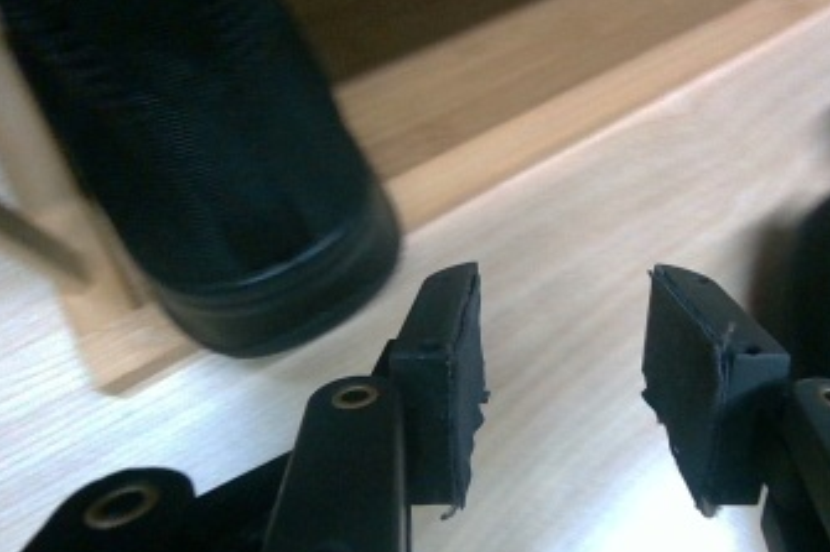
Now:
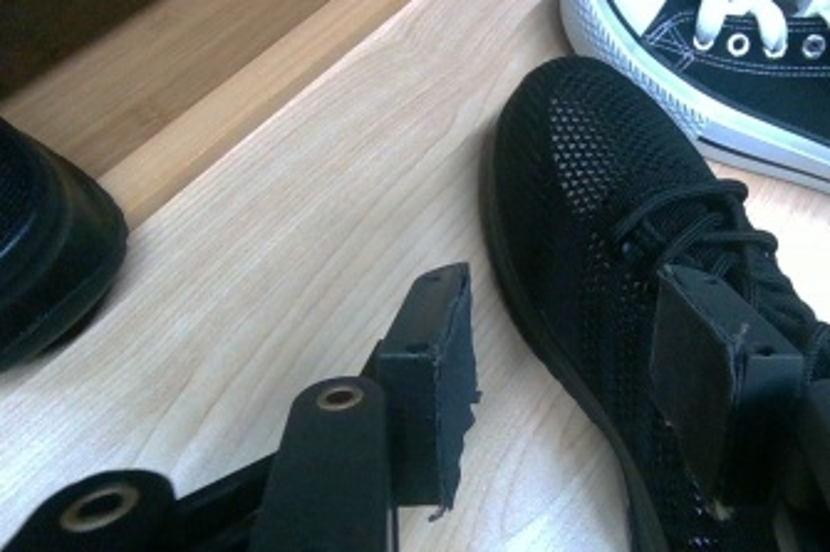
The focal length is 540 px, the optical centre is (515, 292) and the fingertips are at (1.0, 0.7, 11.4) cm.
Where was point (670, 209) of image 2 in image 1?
out of view
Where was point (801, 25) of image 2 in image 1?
out of view
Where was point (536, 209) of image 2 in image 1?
out of view
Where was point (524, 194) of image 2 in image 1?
out of view
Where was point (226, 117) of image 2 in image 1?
[509, 152]
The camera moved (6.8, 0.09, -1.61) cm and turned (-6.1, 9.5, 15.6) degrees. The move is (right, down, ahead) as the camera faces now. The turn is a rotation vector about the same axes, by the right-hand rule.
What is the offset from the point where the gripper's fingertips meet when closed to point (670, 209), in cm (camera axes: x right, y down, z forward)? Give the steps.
In image 1: out of view, so can't triangulate
Estimated depth ~ 17.1 cm
Right of the camera = (x - centre x) * depth / focal length = (670 - 515) * 17.1 / 540 = 4.9 cm
Down from the camera = (y - centre y) * depth / focal length = (209 - 292) * 17.1 / 540 = -2.6 cm
Offset = (right, down, depth) - fingertips = (4.9, -2.6, 17.1) - (1.0, 0.7, 11.4) = (3.9, -3.3, 5.7) cm
Between the fingers? no
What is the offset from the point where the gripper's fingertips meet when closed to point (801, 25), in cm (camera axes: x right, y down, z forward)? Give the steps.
In image 1: out of view, so can't triangulate
Estimated depth ~ 23.7 cm
Right of the camera ~ 12.7 cm
Down from the camera ~ -11.9 cm
Offset = (right, down, depth) - fingertips = (12.7, -11.9, 23.7) - (1.0, 0.7, 11.4) = (11.7, -12.6, 12.3) cm
Between the fingers? no
